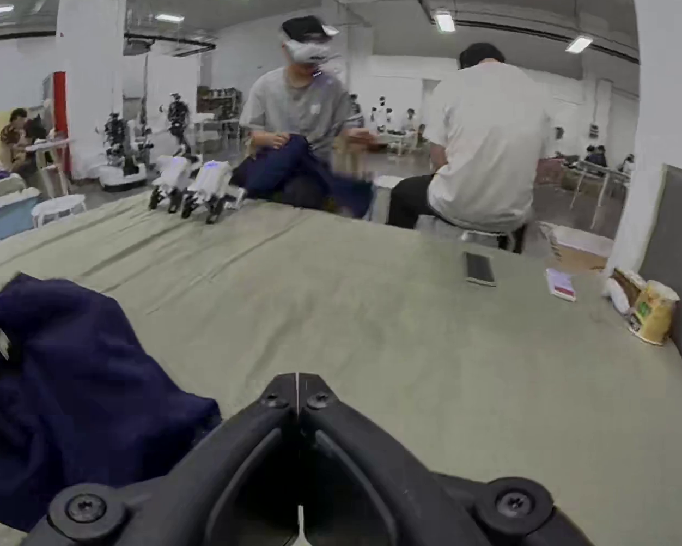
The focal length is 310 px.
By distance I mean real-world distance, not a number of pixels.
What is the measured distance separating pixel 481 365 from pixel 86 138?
4.813 meters

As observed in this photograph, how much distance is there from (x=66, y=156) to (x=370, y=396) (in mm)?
4855

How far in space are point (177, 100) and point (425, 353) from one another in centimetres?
437.7

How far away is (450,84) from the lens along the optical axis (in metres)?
0.934

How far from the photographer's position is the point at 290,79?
119.1cm

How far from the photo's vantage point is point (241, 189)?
3.439 ft

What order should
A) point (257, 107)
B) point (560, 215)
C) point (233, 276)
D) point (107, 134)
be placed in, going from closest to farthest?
point (233, 276)
point (257, 107)
point (107, 134)
point (560, 215)

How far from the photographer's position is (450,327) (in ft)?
1.718

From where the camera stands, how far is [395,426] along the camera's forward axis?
1.122 feet

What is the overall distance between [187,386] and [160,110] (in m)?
4.404

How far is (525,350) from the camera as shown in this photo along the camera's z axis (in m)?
0.470

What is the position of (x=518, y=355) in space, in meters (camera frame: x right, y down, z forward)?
(0.297, 0.141, 0.459)

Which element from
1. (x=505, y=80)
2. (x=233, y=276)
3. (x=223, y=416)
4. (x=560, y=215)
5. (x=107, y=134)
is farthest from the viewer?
(x=560, y=215)

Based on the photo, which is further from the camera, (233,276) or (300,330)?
(233,276)

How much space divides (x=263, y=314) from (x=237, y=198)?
667 mm

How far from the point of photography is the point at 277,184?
118.9cm

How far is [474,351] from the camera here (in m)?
0.468

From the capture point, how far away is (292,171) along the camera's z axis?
3.899 ft

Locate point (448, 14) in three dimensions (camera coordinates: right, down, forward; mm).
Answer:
(2689, -5676, 5143)

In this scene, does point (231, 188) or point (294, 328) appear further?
point (231, 188)

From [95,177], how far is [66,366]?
4530 millimetres

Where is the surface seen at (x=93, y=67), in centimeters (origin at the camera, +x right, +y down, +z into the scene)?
(-328.4, -274.2, 261.3)

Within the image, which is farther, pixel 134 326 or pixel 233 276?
pixel 233 276
